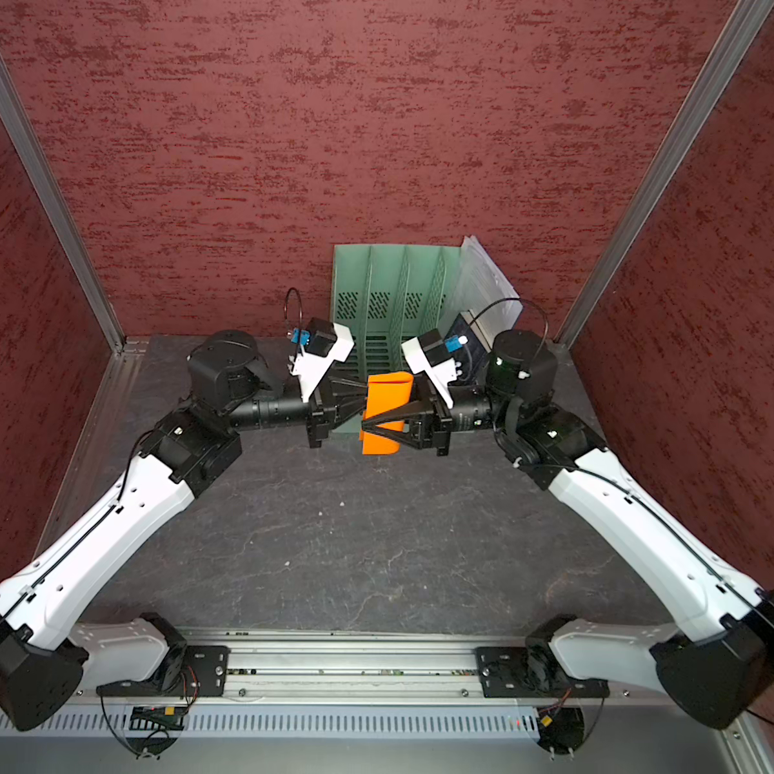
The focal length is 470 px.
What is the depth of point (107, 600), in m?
0.83
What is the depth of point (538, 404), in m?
0.54
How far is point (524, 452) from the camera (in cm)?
51.6
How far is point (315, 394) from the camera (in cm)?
52.9
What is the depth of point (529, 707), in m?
0.74
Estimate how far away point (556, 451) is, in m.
0.50
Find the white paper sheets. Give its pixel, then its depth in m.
(484, 292), 0.985 m
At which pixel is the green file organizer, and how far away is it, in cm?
(391, 294), 114.8 cm
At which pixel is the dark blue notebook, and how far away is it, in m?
(459, 329), 1.041 m
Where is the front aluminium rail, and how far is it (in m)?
(270, 669), 0.770 m
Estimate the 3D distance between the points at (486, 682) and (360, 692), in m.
0.20
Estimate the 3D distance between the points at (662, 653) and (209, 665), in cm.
62.3
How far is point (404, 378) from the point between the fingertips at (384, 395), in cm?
3.6
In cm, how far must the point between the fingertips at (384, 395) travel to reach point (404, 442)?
6.3
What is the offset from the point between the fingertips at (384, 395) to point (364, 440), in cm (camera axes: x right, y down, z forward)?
-2.2, 5.8, 2.3
